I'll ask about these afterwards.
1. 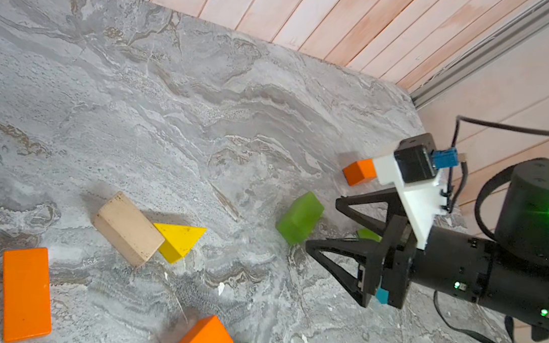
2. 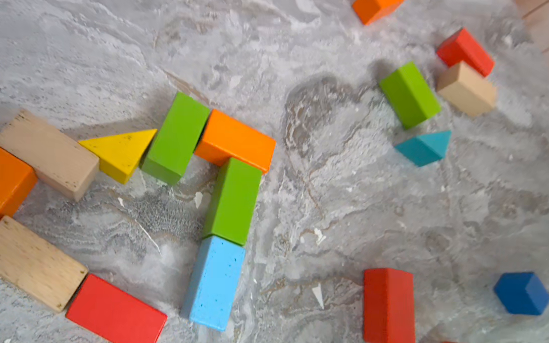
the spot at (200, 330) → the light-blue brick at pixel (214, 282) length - 0.042 meters
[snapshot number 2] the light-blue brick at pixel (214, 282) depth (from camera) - 0.230 meters
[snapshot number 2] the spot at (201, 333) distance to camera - 0.243 meters
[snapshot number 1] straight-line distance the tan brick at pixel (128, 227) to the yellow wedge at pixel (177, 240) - 0.047 meters
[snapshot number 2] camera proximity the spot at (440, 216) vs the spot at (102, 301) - the spot at (102, 301)
